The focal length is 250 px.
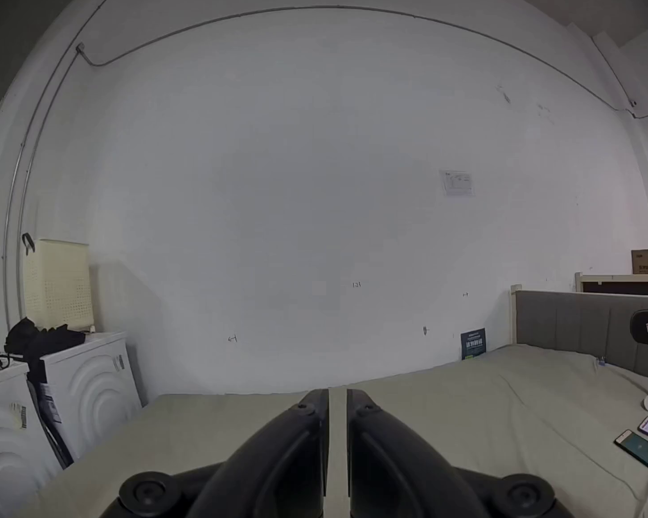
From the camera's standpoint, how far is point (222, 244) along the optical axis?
1208 millimetres

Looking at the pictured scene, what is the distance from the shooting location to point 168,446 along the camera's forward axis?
57.4 cm

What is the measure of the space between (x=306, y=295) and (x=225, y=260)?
0.439 metres

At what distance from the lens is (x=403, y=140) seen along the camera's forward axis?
1.304 metres

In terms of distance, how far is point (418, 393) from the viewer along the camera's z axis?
0.871 metres

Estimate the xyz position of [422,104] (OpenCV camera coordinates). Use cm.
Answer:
(59.9, -99.3, 133.8)

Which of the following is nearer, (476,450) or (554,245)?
(476,450)

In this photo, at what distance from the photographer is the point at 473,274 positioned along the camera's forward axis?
125.2 cm

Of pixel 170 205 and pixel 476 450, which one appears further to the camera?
pixel 170 205

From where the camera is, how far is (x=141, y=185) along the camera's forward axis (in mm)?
1220

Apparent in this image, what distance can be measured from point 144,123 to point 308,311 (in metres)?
1.608

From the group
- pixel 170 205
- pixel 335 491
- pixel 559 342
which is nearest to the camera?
pixel 335 491

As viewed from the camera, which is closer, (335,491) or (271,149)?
(335,491)

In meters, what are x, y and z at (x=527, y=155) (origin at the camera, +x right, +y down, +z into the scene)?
(1.465, -0.809, 1.361)

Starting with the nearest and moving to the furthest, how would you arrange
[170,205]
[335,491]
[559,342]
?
1. [335,491]
2. [559,342]
3. [170,205]

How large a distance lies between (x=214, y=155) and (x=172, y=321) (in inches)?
36.09

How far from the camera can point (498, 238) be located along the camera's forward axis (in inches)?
50.47

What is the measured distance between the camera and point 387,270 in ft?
4.035

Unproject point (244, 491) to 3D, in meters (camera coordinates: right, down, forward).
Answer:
(-0.020, 0.055, 0.042)

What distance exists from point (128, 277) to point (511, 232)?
2.295m

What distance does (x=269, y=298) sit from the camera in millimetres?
1193

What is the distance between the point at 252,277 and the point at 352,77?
133.9 centimetres

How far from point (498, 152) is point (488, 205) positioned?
17.11 inches
